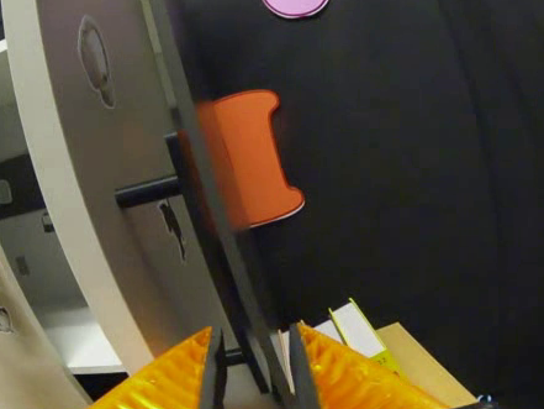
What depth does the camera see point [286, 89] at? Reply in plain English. I'd say 697 mm.
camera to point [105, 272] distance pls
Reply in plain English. 119 mm or so.
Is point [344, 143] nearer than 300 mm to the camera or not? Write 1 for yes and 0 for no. 0
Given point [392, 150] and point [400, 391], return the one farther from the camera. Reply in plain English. Point [392, 150] is the more distant one.
